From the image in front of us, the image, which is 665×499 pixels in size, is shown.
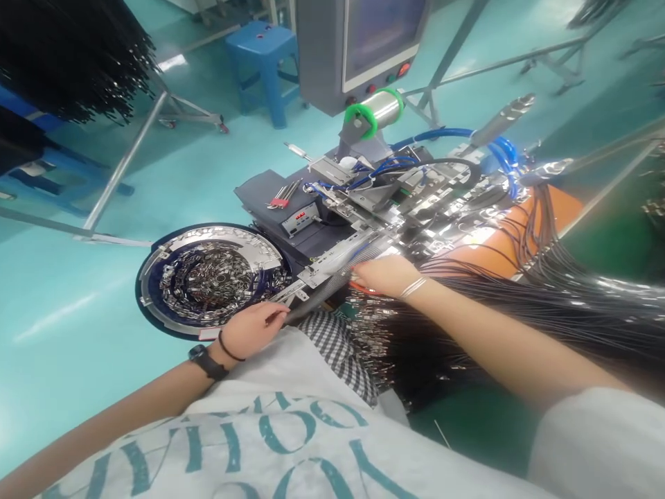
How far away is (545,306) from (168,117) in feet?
7.02

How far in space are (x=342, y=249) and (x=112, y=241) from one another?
1.27m

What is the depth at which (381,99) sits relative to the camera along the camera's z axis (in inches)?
12.97

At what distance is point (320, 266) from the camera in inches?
17.84

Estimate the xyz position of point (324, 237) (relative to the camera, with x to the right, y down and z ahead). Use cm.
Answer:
(-2.5, -4.3, 61.2)

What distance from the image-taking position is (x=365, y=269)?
1.124 ft

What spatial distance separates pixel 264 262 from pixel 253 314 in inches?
5.28

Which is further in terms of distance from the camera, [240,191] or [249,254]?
[240,191]

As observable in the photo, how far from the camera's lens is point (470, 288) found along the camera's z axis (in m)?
0.45

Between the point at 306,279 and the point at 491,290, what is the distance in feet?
1.17

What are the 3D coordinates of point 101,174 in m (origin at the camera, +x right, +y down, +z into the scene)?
(-1.437, -0.621, 1.232)

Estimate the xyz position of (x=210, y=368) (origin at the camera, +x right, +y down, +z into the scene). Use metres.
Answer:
(-0.156, 0.202, 0.267)

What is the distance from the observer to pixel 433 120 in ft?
4.53

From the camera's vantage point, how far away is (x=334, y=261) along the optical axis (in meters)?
0.46

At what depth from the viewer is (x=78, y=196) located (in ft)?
3.93

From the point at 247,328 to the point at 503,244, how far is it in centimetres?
55.8

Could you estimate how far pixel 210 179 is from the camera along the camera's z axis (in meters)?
1.37

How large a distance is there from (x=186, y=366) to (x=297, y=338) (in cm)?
17.6

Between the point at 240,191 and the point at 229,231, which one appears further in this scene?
the point at 240,191

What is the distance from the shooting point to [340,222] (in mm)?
594
